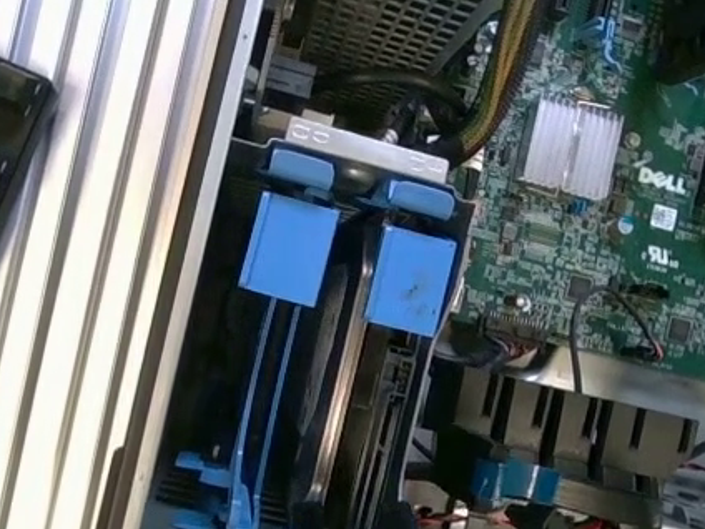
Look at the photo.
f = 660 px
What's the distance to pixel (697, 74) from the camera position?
Roughly 30.9 cm.

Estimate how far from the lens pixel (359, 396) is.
Somewhere near 18.1 cm.

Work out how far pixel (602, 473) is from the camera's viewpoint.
I'd say 25.2 cm.

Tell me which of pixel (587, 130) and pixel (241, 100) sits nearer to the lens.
Pixel (241, 100) is nearer the lens.

